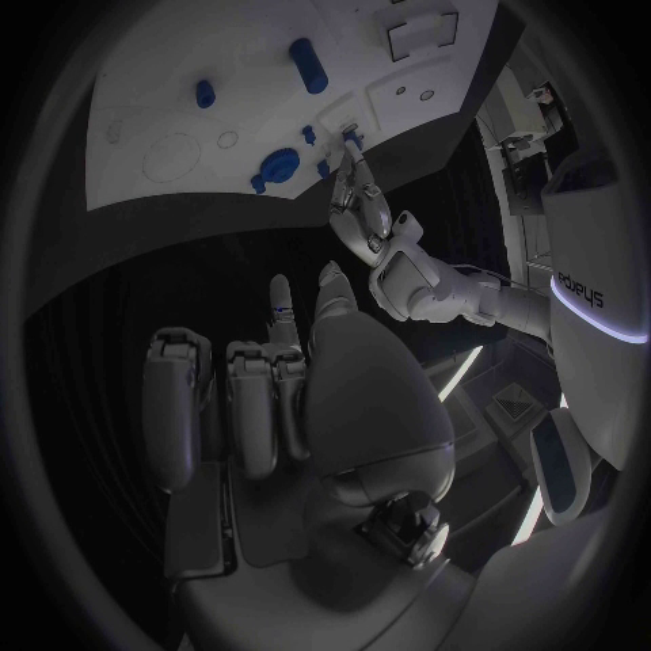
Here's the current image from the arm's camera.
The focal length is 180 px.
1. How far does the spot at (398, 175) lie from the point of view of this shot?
49.5 centimeters
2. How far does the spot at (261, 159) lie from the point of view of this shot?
20.3 centimeters
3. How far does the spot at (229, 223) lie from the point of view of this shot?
34.3 centimeters
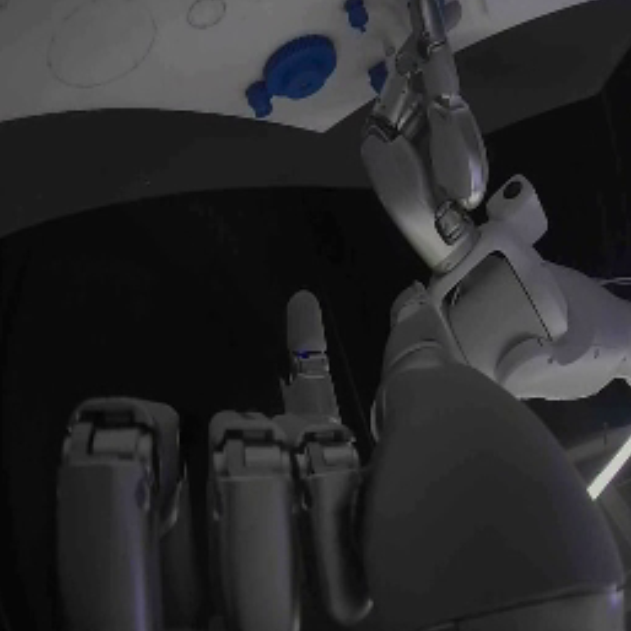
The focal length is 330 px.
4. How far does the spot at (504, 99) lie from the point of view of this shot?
48.2 centimeters
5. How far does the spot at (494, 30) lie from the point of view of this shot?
26.8 centimeters
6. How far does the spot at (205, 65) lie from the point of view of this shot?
21.5 centimeters
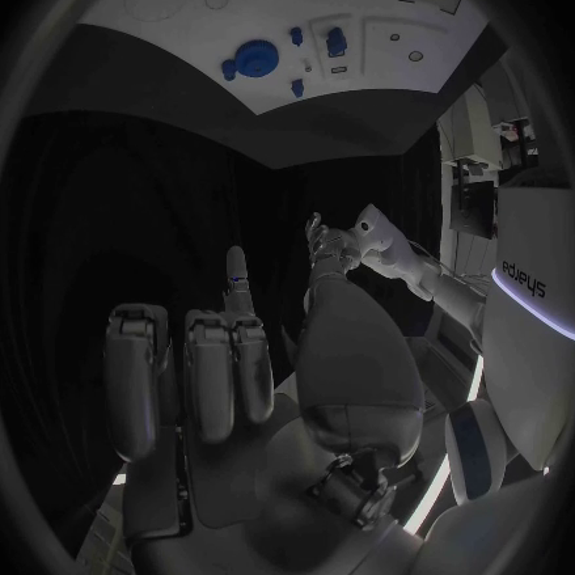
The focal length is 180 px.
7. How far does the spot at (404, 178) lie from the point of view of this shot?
119.1 centimeters
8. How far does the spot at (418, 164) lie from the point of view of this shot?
109.5 centimeters
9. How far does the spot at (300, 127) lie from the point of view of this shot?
41.3 centimeters
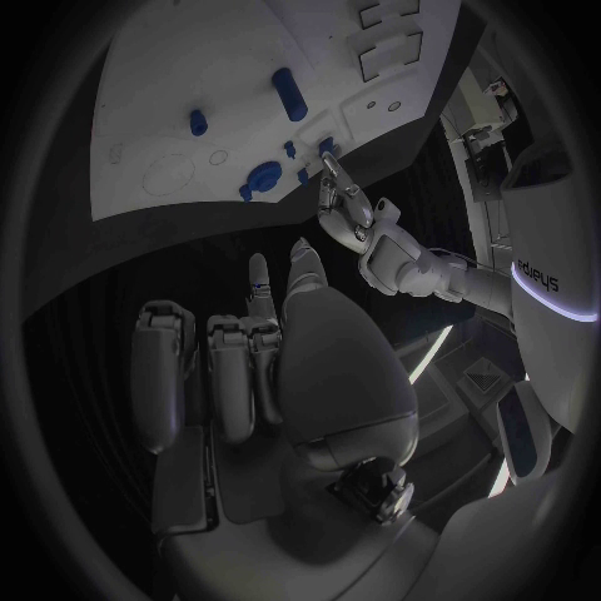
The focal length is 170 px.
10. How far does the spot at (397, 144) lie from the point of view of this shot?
32.1 centimeters
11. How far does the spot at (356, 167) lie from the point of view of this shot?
40.6 centimeters
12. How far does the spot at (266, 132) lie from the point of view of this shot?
16.2 centimeters
